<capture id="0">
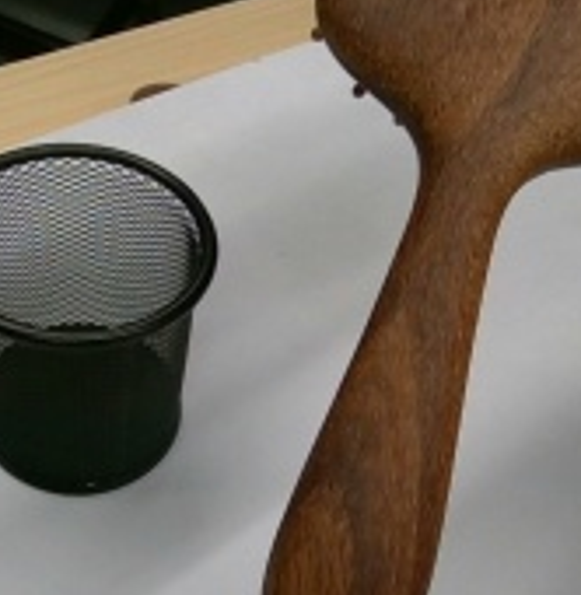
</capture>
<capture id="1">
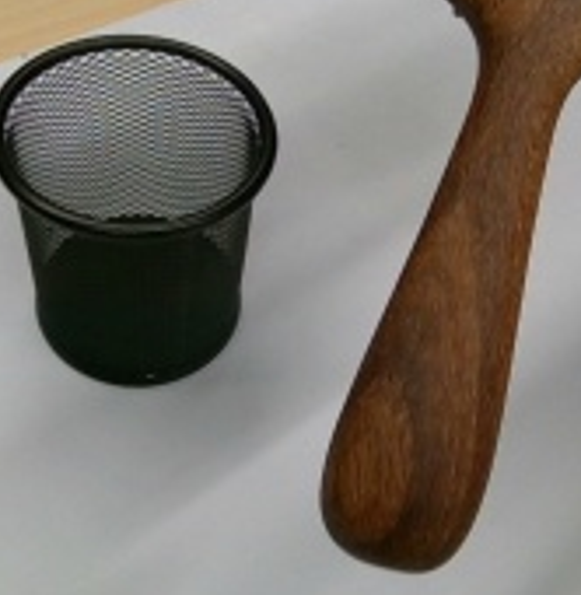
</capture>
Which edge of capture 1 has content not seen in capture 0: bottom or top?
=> bottom
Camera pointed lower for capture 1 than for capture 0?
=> yes
